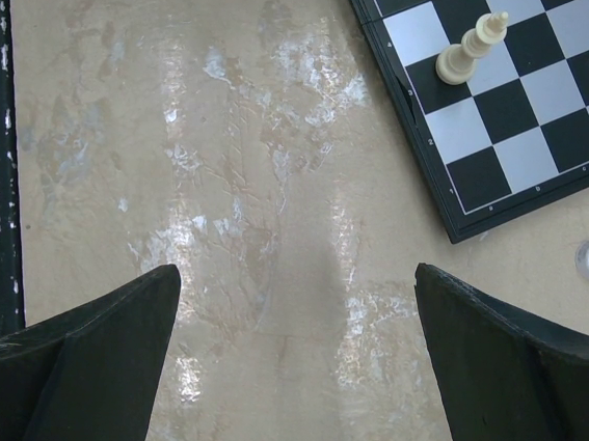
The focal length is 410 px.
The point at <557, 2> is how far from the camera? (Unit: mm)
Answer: Around 276 mm.
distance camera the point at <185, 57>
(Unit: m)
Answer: 0.289 m from the camera.
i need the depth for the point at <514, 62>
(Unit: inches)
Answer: 10.8 in or so.
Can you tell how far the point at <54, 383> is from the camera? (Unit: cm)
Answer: About 7.6 cm from the camera.
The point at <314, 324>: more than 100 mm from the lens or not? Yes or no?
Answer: Yes
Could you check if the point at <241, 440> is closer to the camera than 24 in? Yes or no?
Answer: Yes
